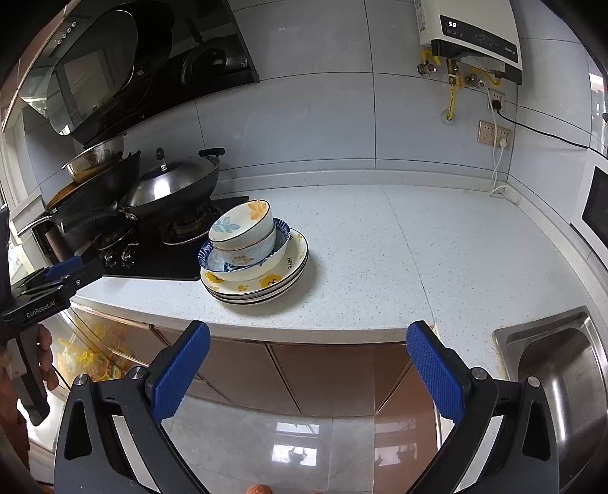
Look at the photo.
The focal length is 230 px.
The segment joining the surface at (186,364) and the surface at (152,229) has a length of 76.6cm.
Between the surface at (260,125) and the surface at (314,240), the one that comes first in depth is the surface at (314,240).
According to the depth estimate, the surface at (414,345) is 9.5cm from the camera.
